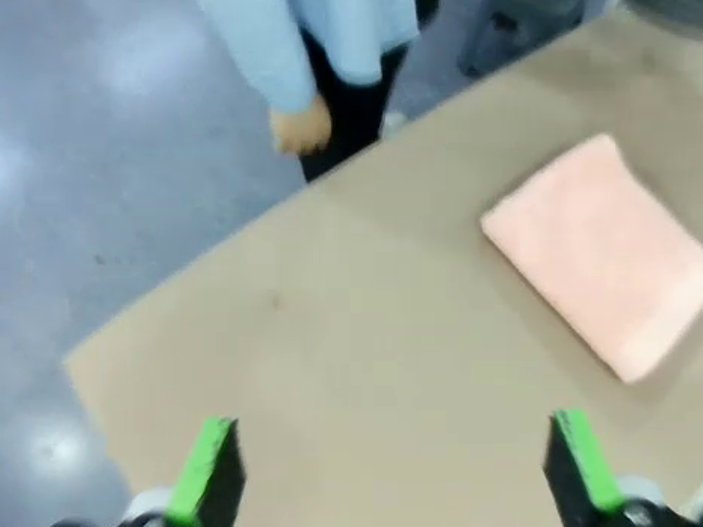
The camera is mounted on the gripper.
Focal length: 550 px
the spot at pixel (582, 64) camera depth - 0.75 m.
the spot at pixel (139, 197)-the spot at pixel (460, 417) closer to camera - The spot at pixel (460, 417).
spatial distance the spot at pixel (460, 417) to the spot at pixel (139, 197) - 1.46 m.
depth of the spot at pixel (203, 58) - 1.93 m.
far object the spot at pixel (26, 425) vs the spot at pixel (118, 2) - The spot at pixel (118, 2).
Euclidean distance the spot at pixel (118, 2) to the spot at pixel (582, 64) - 2.14 m.
